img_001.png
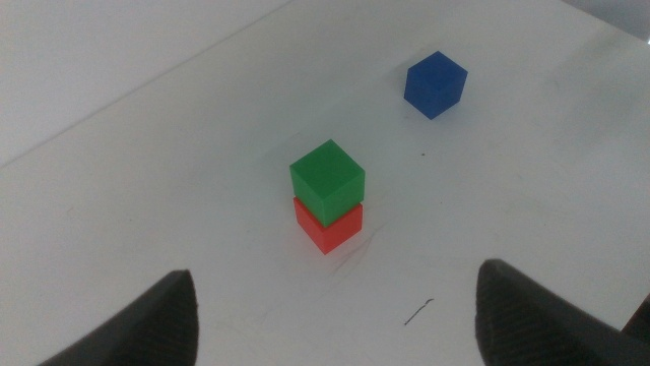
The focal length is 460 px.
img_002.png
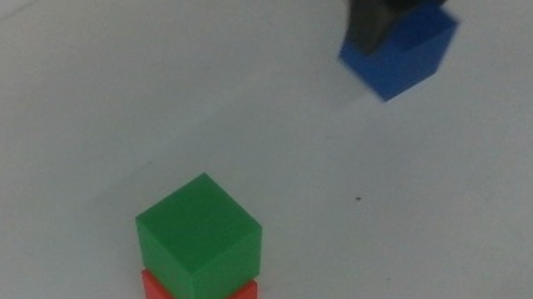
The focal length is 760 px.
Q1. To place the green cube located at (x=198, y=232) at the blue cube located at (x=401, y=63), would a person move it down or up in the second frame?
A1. Up.

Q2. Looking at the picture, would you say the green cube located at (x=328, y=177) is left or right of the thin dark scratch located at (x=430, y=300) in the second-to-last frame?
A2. Left.

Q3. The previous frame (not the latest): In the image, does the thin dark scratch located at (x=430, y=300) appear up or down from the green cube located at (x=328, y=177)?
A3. Down.

